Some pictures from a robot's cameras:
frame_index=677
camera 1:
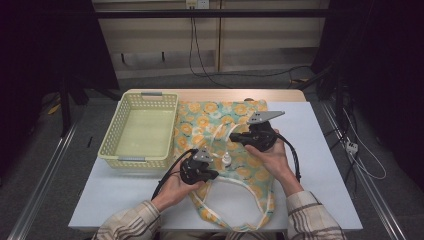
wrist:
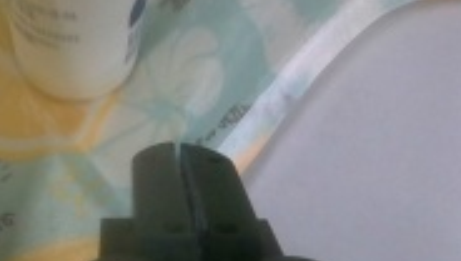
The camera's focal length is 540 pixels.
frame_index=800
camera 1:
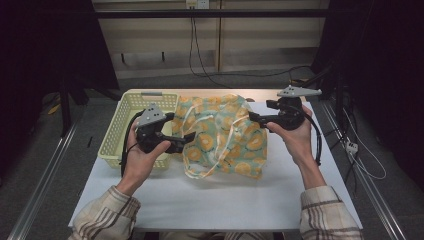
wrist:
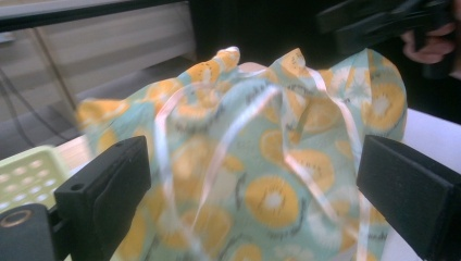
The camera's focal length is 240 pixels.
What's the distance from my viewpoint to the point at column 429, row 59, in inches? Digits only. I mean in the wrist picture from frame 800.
9.4
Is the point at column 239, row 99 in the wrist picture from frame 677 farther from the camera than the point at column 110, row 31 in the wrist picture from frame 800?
No
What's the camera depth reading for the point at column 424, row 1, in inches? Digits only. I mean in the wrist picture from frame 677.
6.6
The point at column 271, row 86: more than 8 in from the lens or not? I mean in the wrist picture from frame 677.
No
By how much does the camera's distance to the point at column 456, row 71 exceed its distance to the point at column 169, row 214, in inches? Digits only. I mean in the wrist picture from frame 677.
3.0
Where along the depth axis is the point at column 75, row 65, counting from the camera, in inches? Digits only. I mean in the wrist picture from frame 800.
49.3
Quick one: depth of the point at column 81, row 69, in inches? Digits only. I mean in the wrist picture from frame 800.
50.3
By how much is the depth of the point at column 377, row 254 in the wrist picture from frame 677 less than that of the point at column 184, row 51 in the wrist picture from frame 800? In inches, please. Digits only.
65.0
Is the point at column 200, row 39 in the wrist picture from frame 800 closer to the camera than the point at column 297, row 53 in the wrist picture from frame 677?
No
